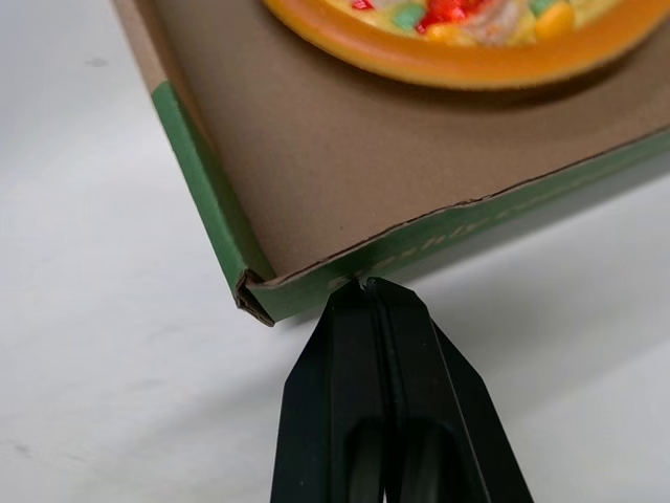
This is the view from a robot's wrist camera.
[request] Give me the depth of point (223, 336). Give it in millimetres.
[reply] 128 millimetres.
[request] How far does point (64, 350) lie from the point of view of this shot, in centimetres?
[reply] 12.8 centimetres.
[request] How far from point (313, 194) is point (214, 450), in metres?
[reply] 0.083 metres.
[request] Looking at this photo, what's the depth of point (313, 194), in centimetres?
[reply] 13.3 centimetres.
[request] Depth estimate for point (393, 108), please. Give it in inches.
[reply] 5.5 inches.
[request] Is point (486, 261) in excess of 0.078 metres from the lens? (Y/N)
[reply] Y.
